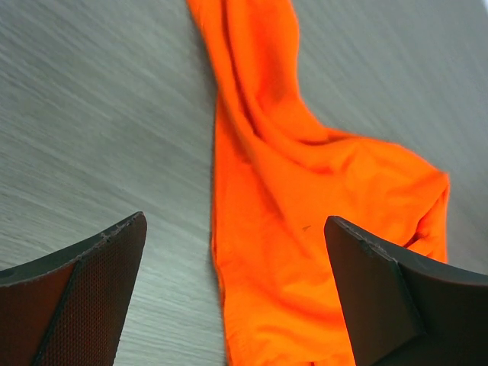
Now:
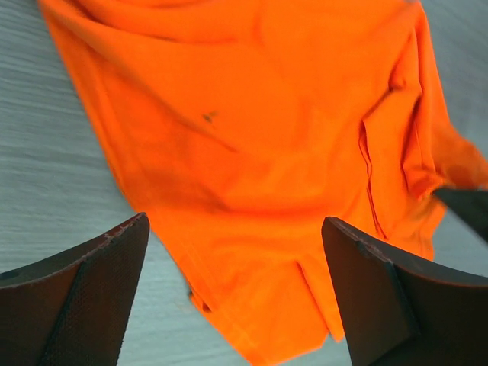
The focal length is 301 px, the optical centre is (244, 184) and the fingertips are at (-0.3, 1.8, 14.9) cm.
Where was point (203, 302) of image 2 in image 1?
out of view
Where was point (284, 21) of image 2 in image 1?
[362, 166]
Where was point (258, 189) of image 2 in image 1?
[309, 292]
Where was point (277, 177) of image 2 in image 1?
[326, 286]
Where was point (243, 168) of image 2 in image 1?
[306, 273]
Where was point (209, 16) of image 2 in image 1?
[324, 154]
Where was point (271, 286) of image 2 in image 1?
out of view
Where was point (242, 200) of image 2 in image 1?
[294, 297]
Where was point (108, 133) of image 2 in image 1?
[222, 214]
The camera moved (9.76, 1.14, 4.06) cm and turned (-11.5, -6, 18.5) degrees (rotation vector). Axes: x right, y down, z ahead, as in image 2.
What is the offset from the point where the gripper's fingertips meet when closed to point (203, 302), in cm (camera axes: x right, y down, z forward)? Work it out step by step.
Same point in image 1: out of view, so can't triangulate
Depth by eye ≈ 24.1 cm
Right of the camera = (x − centre x) × depth ÷ focal length = (203 − 244) × 24.1 ÷ 301 = -3.3 cm
Down from the camera = (y − centre y) × depth ÷ focal length = (302 − 184) × 24.1 ÷ 301 = 9.4 cm
From the fingertips = (right, down, depth) − fingertips = (-3.3, 9.4, 24.1) − (-0.3, 1.8, 14.9) = (-3.0, 7.6, 9.2) cm
If I closed now, would that point be between the fingertips? no
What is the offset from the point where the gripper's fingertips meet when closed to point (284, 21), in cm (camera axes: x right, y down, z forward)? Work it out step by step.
Same point in image 1: (362, 166)
Lens distortion: small
Corrected for the turn = (362, 166) rotated by (11.5, 6, -18.5) degrees = (383, 56)
Shift in x = 383 − 284 = 99 px
Pixels from centre = 383 − 244 = 139 px
Depth = (focal length × move right − pixels from centre × move ahead) ÷ shift = (301 × 9.76 − 139 × 4.06) ÷ 99 = (2937.76 − 564.34) ÷ 99 = 2373.42 ÷ 99 = 24.0 cm
Right of the camera ≈ 3.2 cm
Down from the camera ≈ -13.2 cm
From the fingertips = (right, down, depth) − fingertips = (3.2, -13.2, 24.0) − (-0.3, 1.8, 14.9) = (3.5, -15.0, 9.1) cm
If I closed now, would that point be between the fingertips? no
